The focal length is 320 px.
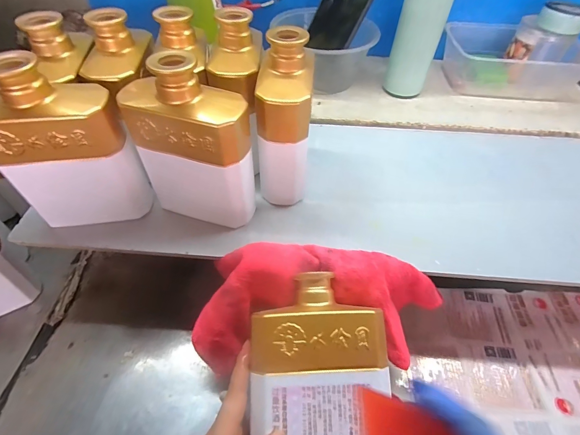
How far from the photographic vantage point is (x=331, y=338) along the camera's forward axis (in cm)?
25.5

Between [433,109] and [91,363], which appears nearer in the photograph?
[91,363]

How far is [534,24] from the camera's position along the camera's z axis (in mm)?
519

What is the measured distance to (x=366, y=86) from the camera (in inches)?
21.25

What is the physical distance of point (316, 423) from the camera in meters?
0.242

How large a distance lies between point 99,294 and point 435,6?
1.977ft

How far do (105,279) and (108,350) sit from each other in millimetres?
104

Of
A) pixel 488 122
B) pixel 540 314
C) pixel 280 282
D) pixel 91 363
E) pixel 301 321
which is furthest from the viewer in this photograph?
pixel 488 122

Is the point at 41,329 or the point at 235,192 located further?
the point at 41,329

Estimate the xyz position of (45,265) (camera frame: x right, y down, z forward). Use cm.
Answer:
(-33.6, 6.6, 44.2)

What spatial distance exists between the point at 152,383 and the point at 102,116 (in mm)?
279

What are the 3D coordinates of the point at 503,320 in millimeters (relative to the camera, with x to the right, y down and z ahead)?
(279, 135, 422)

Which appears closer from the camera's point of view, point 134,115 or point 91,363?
point 134,115

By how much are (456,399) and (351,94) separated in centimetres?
44.3

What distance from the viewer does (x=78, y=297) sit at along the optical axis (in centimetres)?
42.4

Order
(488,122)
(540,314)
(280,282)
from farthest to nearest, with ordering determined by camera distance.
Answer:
1. (488,122)
2. (540,314)
3. (280,282)

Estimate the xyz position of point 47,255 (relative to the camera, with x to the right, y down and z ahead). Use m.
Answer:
(-0.338, 0.053, 0.449)

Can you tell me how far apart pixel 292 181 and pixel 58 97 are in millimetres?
218

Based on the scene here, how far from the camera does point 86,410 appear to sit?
335 mm

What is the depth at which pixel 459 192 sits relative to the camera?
445 millimetres

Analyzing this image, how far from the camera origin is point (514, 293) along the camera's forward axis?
44.6cm

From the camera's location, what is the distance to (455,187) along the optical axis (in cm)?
44.7

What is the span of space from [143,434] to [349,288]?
254 millimetres
